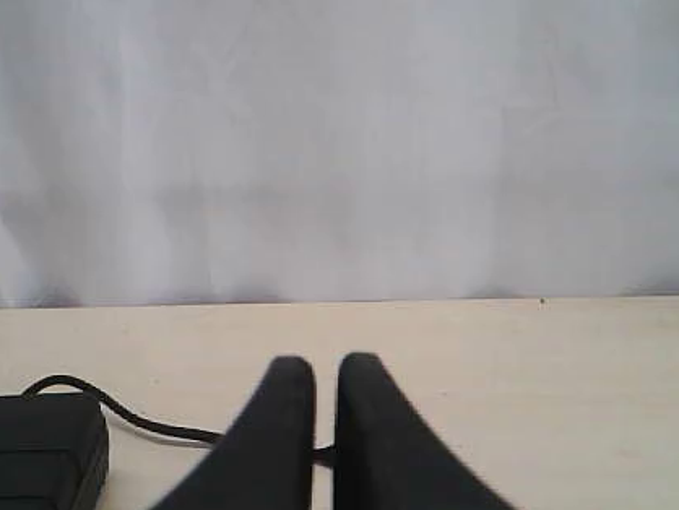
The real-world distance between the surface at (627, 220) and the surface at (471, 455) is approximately 29.9 cm.
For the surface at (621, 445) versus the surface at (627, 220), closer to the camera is the surface at (621, 445).
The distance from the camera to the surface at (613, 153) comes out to 69.0 cm.
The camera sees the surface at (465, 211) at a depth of 71.4 cm.
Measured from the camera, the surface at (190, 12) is 64.6 cm away.
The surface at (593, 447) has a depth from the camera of 52.9 cm.
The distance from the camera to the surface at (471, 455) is 52.2 cm.
